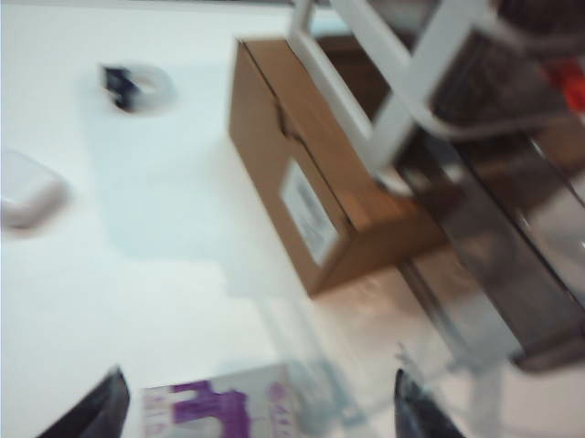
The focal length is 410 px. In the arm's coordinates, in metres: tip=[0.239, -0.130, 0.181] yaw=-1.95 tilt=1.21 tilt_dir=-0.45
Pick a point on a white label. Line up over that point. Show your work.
White label: pixel (315, 242)
Spot straight below the gripper: below the image
Offset right in the image: about 0.039 m
Offset up in the image: about 0.122 m
Image right, in the arm's axes = (cos(yaw), sin(yaw)) = (cos(-1.95), sin(-1.95)) = (-0.370, -0.929)
Image up, in the arm's axes = (-sin(yaw), cos(yaw)) = (0.929, -0.370)
Move = offset right * image right + offset up * image up = 0.039 * (-0.370, -0.929) + 0.122 * (0.929, -0.370) = (0.099, -0.081) m
Target = tip + move = (0.239, -0.130) + (0.099, -0.081) = (0.338, -0.211) m
Distance to move = sqrt(0.099^2 + (-0.081)^2) = 0.128 m
Lined up already (within 0.02 m)? 0.128 >= 0.02, so no
